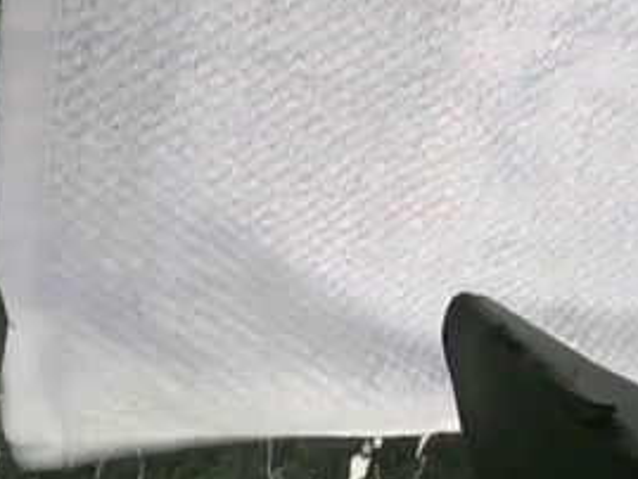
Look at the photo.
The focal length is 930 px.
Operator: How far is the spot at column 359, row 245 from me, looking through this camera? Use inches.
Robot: 10.7
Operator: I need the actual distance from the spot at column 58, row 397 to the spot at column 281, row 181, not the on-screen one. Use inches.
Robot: 3.3
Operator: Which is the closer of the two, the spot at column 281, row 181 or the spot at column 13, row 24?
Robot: spot at column 13, row 24
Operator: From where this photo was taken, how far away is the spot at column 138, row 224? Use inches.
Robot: 9.4
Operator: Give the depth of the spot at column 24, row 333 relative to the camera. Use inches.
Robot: 9.3
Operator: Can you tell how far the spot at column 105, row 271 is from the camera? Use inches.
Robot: 9.5
